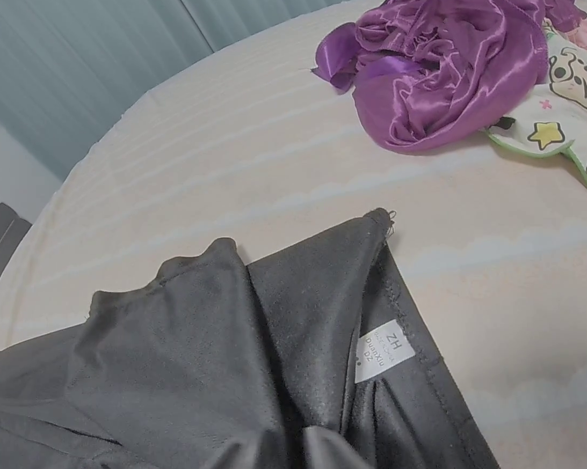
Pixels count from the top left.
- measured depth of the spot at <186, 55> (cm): 132.0
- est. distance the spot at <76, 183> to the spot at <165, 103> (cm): 32.5
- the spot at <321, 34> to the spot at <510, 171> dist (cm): 58.7
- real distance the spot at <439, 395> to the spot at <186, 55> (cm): 171.3
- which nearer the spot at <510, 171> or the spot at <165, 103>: spot at <510, 171>
